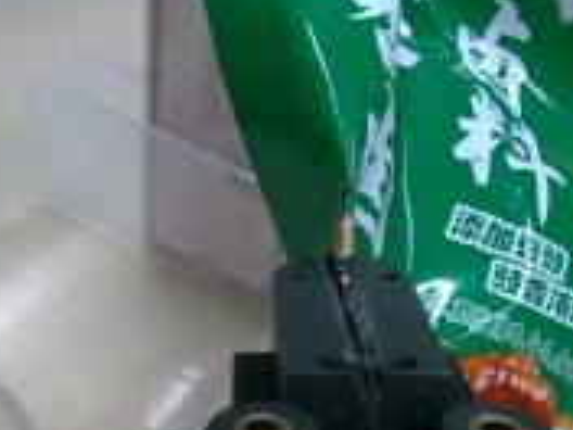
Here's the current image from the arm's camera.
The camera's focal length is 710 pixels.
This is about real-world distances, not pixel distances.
line length the spot at (236, 193) to the spot at (460, 154):
4.2 inches
line length the spot at (73, 73) to the spot at (275, 415):
9.8 inches
line length the spot at (444, 11) to the spot at (522, 288):
2.6 inches
the spot at (73, 73) range from camera:
11.4 inches
camera-nearest of the spot at (522, 288) and the spot at (275, 415):
the spot at (275, 415)
camera range to the spot at (236, 193):
9.4 inches
farther target (the spot at (79, 317), the spot at (460, 154)):
the spot at (79, 317)
